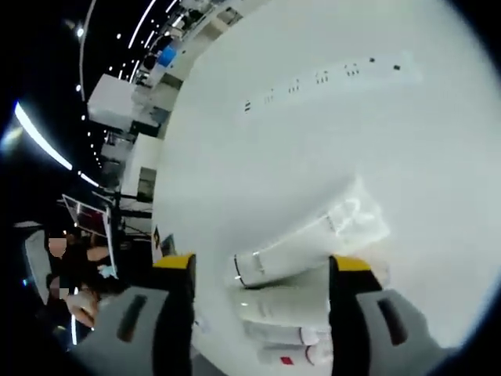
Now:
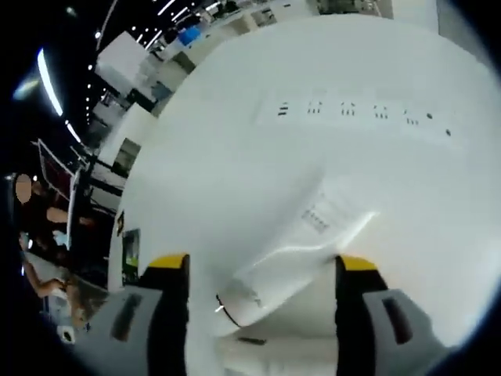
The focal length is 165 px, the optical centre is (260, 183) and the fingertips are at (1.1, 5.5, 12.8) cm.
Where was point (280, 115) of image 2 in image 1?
[262, 106]
